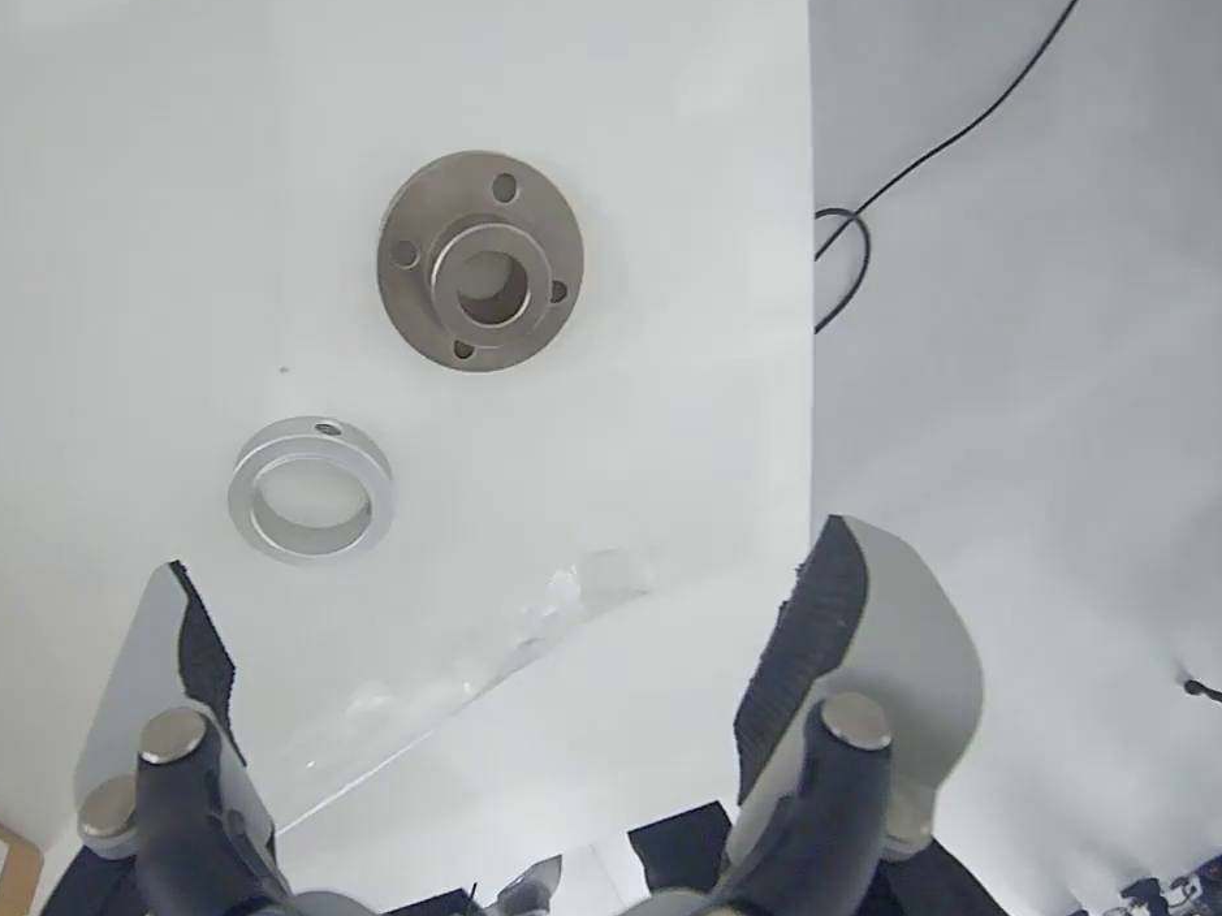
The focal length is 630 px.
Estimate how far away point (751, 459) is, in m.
0.228
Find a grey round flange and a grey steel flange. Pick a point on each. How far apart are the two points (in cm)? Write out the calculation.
Grey round flange: pixel (328, 441), depth ≈ 19.0 cm
Grey steel flange: pixel (478, 245), depth ≈ 14.9 cm
Gap in the image plane ≈ 6.5 cm
Depth gap = 19.0 - 14.9 = 4.1 cm
Total distance = √(gap in the image plane² + depth gap²) = √(6.5² + 4.1²) = 7.7 cm
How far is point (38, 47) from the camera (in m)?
0.124
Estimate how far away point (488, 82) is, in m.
0.144
